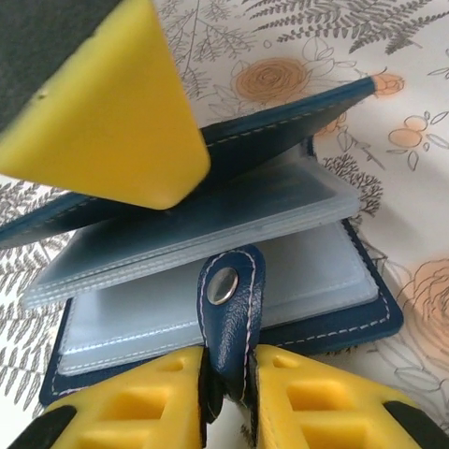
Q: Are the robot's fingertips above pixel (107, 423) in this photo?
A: Yes.
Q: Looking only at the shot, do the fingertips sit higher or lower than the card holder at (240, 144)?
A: The fingertips are lower in the shot.
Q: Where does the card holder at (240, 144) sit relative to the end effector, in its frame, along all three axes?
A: 0 cm right, 5 cm up and 2 cm forward in the hand's frame.
